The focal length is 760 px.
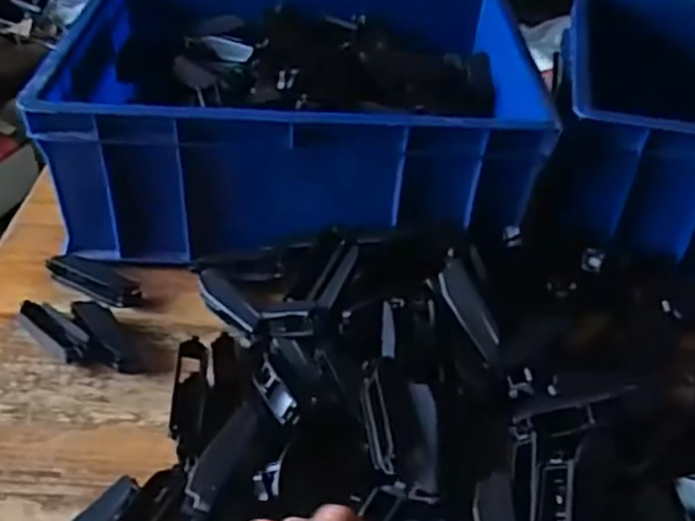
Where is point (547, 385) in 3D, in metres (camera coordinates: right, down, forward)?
(0.112, 0.071, 0.432)

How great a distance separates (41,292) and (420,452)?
308 mm

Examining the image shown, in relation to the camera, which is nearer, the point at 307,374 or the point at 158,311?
the point at 307,374

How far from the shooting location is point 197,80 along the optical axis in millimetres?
587

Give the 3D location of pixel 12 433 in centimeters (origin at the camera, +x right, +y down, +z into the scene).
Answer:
(-19.3, 10.0, 42.8)

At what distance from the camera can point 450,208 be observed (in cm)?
52.3

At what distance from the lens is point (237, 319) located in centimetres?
49.8

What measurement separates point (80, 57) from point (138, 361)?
235mm

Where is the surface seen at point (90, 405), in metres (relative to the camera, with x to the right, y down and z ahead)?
(-0.153, 0.087, 0.447)

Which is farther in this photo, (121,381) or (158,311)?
(158,311)

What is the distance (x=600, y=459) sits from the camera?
0.388 m

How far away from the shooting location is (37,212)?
1.977 ft

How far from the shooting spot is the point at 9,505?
390 mm

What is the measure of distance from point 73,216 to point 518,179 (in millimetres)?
305

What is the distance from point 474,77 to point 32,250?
377mm

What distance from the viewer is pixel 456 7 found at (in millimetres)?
695

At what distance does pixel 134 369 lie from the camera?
18.05 inches

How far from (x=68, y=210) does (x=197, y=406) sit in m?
0.196

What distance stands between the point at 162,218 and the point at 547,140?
0.261 m

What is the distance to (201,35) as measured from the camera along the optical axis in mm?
659
